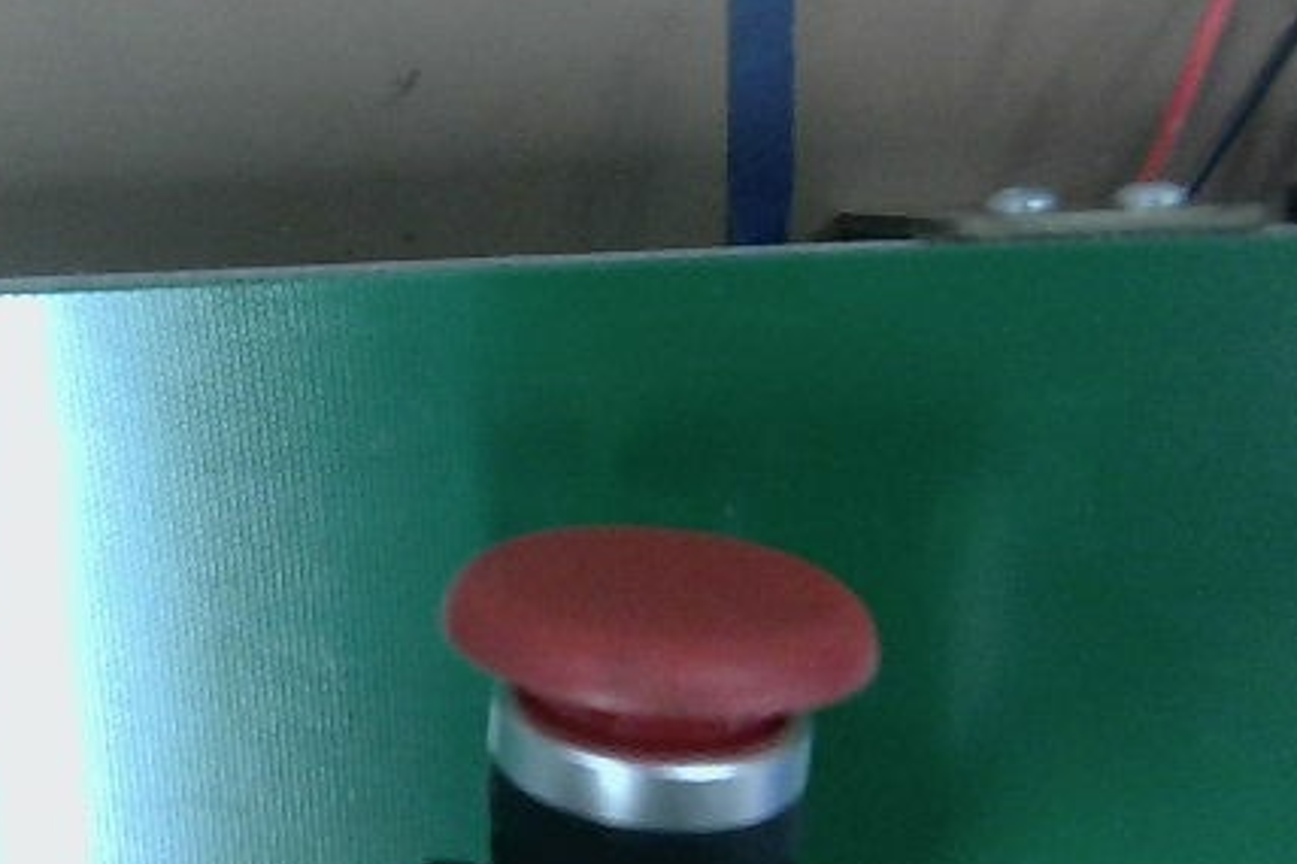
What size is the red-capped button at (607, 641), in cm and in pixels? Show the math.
Physical span ≈ 4.2 cm
Opposite edges: (453, 641), (877, 641)
Apparent span = 877 - 453 = 424 px
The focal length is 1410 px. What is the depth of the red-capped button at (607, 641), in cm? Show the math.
Depth = focal length · physical span / apparent span = 1410 · 4.2 / 424 = 14.0 cm
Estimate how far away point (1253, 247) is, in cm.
15.3
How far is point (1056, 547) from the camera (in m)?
0.163
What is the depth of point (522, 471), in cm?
16.6
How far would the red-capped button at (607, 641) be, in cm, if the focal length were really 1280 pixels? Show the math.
Depth = focal length · physical span / apparent span = 1280 · 4.2 / 424 = 12.7 cm
